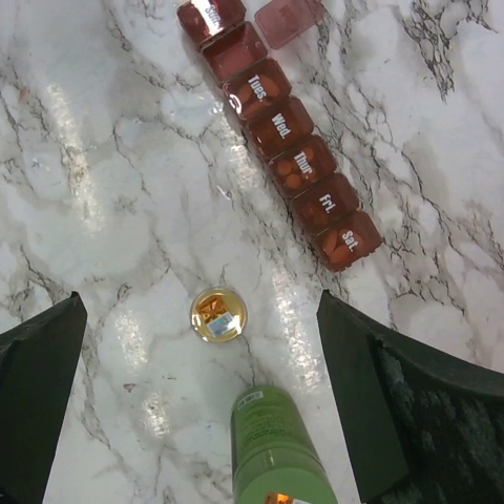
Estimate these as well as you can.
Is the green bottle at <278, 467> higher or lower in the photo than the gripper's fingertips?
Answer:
lower
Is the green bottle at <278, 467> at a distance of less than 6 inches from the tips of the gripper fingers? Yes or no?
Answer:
yes
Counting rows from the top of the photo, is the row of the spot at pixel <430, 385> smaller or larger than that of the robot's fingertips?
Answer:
larger
